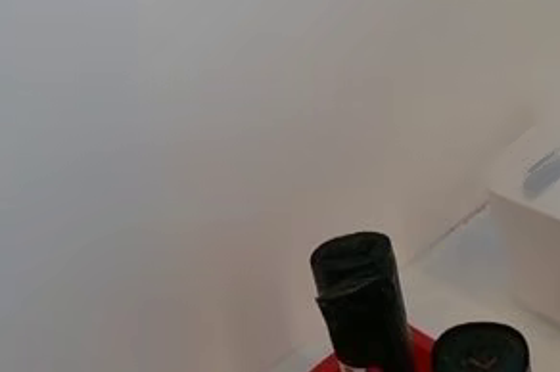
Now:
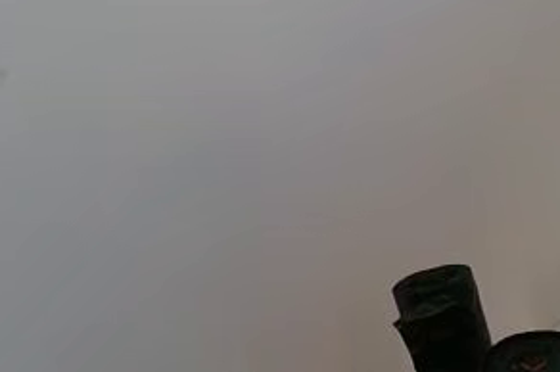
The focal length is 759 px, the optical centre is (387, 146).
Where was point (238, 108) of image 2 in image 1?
[124, 53]
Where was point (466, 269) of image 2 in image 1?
[385, 239]
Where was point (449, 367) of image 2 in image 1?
[365, 334]
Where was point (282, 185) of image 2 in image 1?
[171, 135]
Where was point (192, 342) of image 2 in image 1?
[73, 308]
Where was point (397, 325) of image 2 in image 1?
[319, 301]
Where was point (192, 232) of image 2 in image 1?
[72, 193]
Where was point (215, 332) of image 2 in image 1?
[98, 295]
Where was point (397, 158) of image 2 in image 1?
[289, 100]
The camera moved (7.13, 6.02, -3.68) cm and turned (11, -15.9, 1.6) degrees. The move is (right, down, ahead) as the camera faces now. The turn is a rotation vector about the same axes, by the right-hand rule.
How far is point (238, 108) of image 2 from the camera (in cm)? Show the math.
In image 1: (124, 53)
Lens distortion: small
With the camera's turn undone = (124, 53) rotated by (-11, 15.9, -1.6) degrees = (345, 205)
Shift in x = 345 − 238 = 107 px
Pixels from centre = 345 − 387 = -42 px
Depth = (focal length × move right − pixels from centre × move ahead) / shift = (759 × 7.13 − (-42) × (-3.68)) / 107 = (5411.67 − 154.56) / 107 = 5257.11 / 107 = 49.1 cm
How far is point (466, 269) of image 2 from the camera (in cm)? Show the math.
In image 1: (385, 239)
Lens distortion: small
With the camera's turn undone = (385, 239) rotated by (-11, 15.9, -1.6) degrees = (612, 397)
Shift in x = 612 − 466 = 146 px
Pixels from centre = 612 − 387 = 225 px
Depth = (focal length × move right − pixels from centre × move ahead) / shift = (759 × 7.13 − 225 × (-3.68)) / 146 = (5411.67 − (-828)) / 146 = 6239.67 / 146 = 42.7 cm
